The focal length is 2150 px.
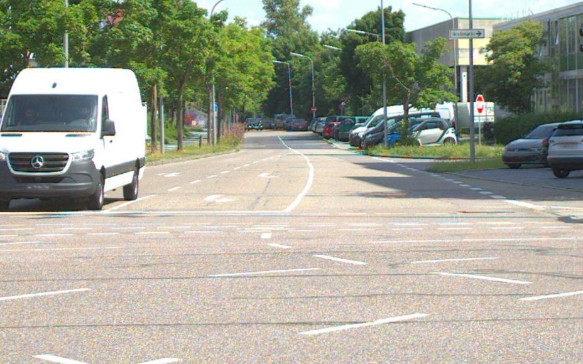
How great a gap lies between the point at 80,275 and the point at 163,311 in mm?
3131

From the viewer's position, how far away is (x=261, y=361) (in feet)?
43.1

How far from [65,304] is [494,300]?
11.0 feet

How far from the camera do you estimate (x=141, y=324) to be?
15221 mm

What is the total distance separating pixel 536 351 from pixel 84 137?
2544 centimetres

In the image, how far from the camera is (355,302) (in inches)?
662

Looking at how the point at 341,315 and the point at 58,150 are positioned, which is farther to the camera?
the point at 58,150

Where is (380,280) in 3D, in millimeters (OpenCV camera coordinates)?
(759, 842, 18426)

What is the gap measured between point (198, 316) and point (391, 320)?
1.43 metres

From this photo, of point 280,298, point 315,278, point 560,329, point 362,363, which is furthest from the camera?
point 315,278

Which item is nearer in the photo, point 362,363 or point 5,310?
point 362,363

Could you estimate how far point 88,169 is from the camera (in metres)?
38.2

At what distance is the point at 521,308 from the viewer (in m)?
16.3

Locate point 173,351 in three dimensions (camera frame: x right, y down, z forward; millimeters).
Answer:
(-744, 1064, 13600)

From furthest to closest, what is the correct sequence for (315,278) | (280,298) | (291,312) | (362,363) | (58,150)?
1. (58,150)
2. (315,278)
3. (280,298)
4. (291,312)
5. (362,363)

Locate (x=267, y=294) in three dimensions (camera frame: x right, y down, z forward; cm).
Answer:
(-19, 90, 1737)

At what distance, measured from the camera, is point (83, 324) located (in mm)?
15190

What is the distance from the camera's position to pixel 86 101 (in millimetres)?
40479

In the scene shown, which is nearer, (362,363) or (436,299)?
(362,363)

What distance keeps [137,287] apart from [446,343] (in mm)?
4472

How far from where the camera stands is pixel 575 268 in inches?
778

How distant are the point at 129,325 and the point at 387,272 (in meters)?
4.65

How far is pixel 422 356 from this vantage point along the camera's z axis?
530 inches
